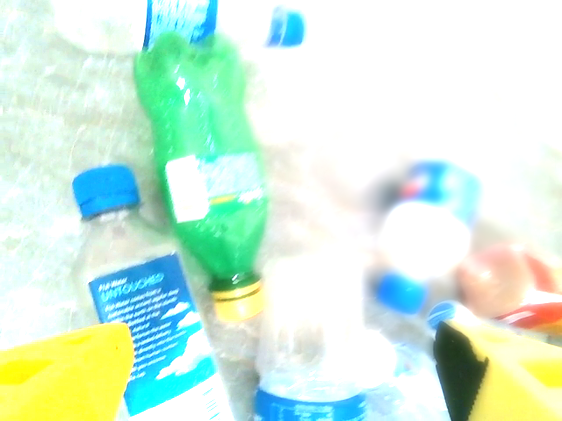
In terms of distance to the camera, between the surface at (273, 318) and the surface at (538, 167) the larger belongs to the surface at (538, 167).
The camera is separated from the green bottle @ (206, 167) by 17.7cm.
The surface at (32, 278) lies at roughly 18.5cm from the camera.
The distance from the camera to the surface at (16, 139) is 19.6cm.
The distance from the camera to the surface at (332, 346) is 18.6cm.
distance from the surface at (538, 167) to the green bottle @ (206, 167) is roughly 41.4cm
